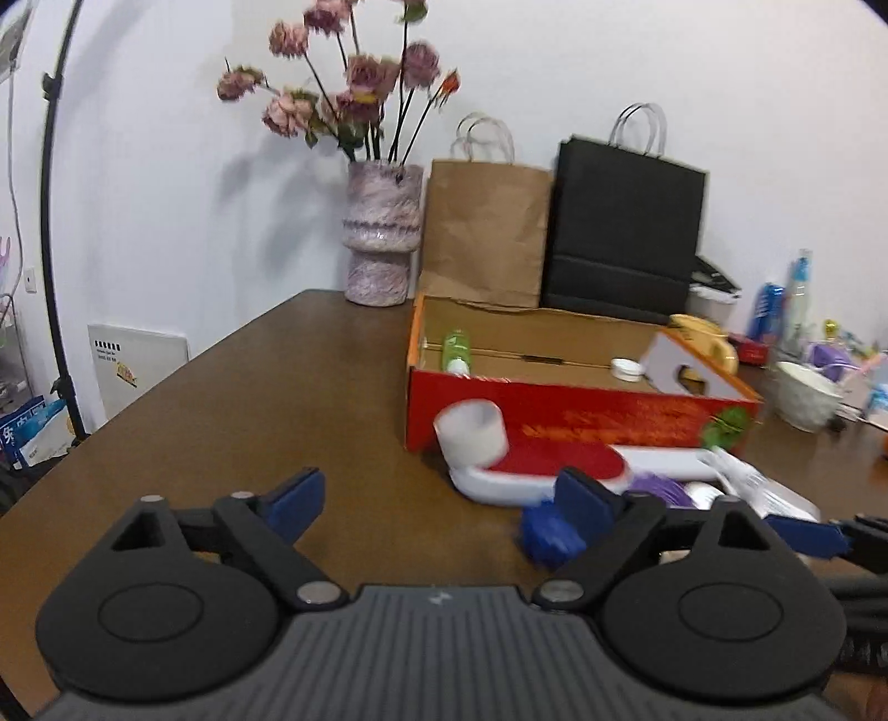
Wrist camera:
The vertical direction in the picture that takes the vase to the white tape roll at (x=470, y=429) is down.
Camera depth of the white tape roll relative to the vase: closer.
